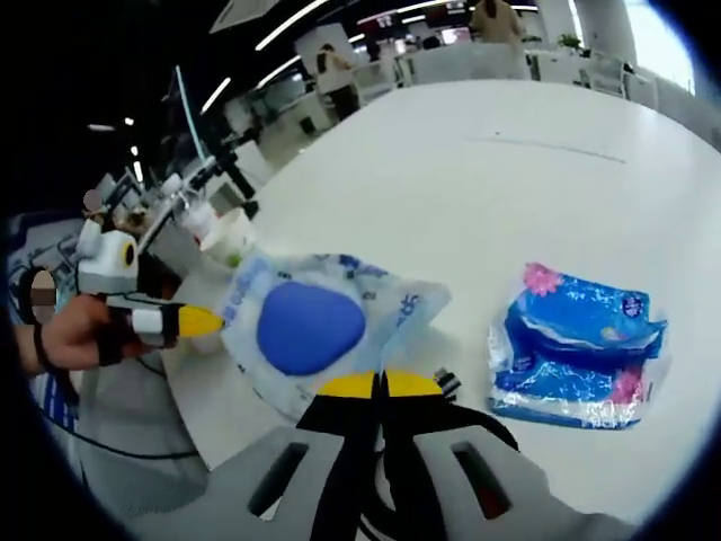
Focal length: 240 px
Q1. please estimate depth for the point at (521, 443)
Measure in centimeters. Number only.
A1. 9.2

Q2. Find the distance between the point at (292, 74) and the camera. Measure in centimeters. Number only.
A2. 312.6

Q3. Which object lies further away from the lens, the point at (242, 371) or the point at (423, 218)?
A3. point at (423, 218)

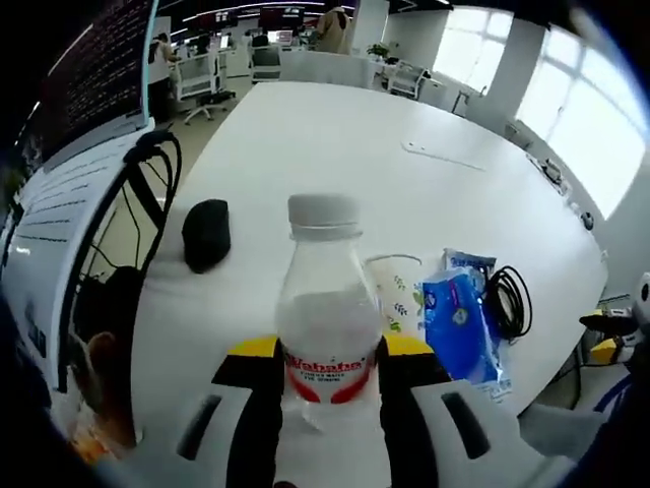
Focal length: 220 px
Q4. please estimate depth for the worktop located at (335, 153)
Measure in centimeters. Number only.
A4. 39.1

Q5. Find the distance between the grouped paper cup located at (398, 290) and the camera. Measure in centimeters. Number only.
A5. 16.8

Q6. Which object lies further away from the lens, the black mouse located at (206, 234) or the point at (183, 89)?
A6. point at (183, 89)

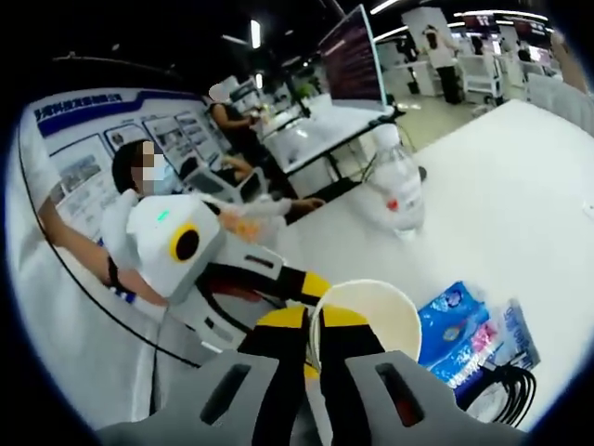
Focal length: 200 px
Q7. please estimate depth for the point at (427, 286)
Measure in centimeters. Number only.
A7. 21.3

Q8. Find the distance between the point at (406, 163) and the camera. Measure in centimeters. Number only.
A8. 21.2

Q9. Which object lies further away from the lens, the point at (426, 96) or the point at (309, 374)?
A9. point at (426, 96)

